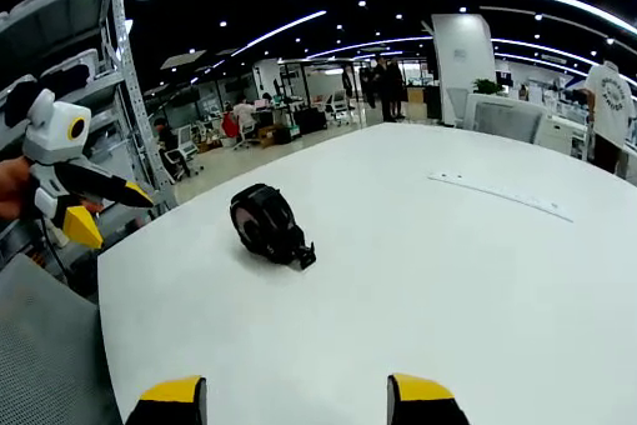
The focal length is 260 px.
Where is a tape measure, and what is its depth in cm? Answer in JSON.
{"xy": [267, 224], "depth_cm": 29.5}
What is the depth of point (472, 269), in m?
0.24
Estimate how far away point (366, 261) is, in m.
0.29
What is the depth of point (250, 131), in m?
4.75
